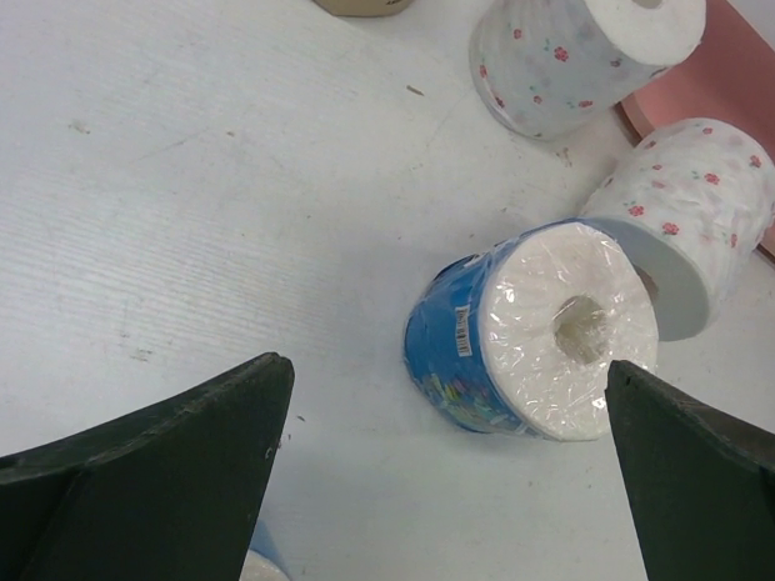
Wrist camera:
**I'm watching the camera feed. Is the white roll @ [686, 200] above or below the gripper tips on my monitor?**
above

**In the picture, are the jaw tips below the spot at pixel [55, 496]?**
no

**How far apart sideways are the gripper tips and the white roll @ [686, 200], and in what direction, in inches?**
5.4 right

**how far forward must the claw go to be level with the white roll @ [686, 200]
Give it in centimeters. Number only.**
17.3

